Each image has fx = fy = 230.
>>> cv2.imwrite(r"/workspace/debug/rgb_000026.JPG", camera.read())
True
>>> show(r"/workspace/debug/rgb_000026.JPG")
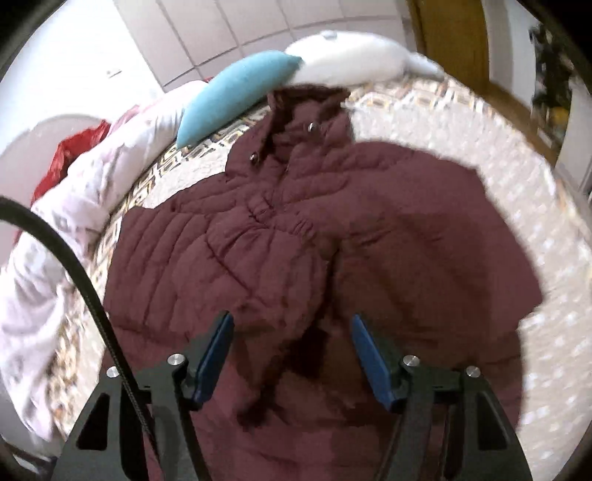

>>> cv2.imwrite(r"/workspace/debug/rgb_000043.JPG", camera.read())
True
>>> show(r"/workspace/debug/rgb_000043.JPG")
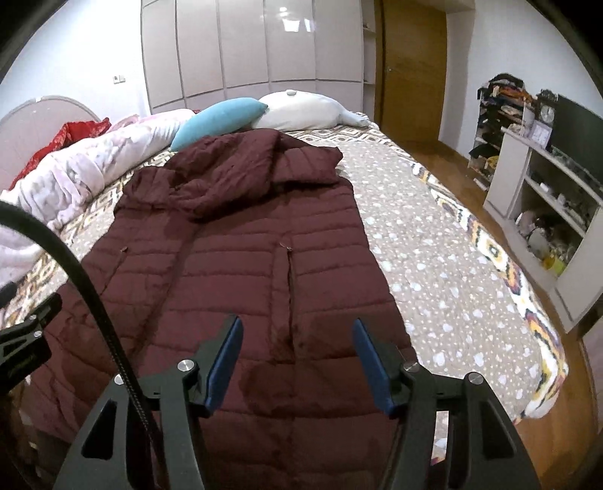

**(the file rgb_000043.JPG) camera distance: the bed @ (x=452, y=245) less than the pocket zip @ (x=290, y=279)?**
Nope

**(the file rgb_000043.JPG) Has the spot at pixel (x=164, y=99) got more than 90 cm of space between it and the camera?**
Yep

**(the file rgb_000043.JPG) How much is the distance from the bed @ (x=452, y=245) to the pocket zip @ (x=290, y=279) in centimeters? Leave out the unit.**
25.6

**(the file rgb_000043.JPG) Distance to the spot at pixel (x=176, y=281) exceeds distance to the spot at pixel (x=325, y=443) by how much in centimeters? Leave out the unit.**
12.7

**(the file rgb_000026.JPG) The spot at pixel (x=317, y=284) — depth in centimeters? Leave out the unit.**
16.2

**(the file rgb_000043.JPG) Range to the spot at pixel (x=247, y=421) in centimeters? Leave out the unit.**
14.3

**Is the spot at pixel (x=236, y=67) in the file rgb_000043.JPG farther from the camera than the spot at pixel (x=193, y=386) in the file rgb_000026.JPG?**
Yep

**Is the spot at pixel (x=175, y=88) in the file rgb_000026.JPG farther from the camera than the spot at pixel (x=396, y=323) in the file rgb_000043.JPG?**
Yep

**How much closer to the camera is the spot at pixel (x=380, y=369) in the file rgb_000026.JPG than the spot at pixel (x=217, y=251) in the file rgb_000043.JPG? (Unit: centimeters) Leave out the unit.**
21.1

